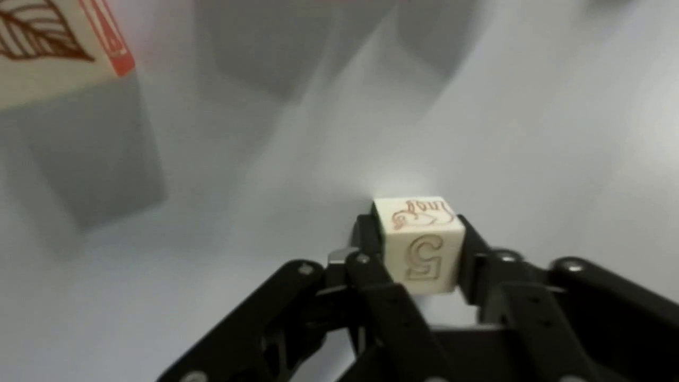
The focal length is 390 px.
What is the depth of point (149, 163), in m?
0.139
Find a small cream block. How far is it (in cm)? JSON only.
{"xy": [422, 260], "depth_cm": 14.8}
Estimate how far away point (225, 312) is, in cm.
17.2
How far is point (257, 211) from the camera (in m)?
0.158
